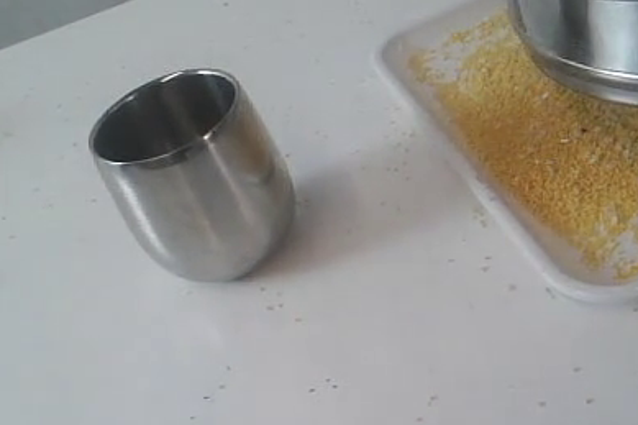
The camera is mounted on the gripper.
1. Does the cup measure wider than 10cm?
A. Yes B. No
B
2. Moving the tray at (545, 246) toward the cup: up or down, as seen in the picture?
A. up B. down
A
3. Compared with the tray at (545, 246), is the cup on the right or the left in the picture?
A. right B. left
B
